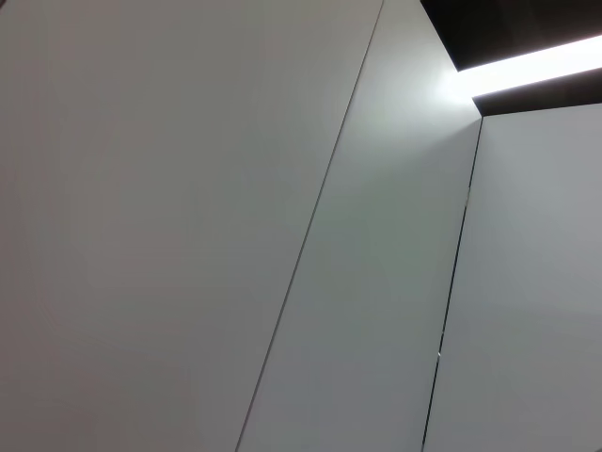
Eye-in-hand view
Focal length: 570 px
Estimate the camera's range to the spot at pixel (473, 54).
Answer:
approx. 270.1 cm
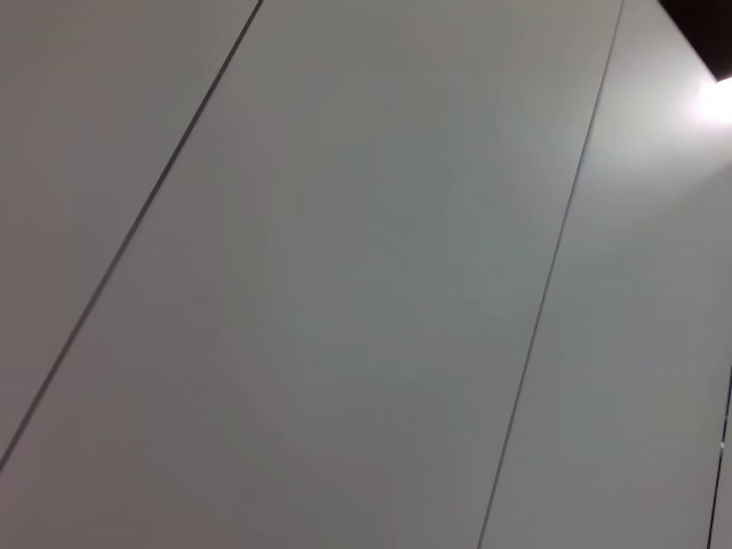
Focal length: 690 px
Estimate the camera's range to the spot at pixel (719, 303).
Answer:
approx. 93.5 cm
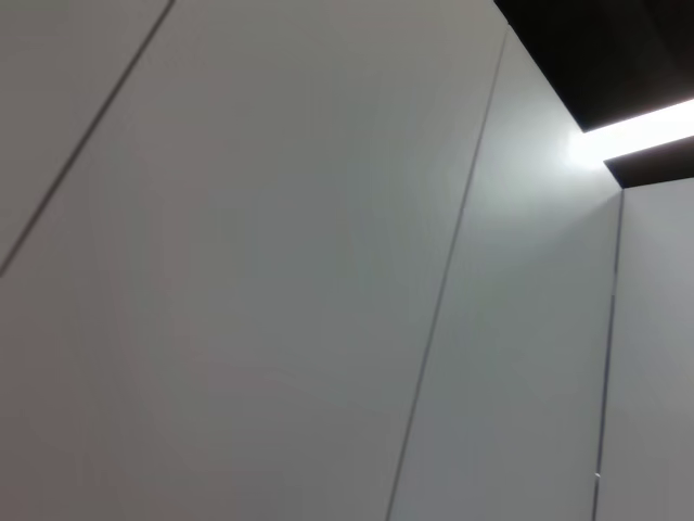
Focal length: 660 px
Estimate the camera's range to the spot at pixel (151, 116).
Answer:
approx. 48.0 cm
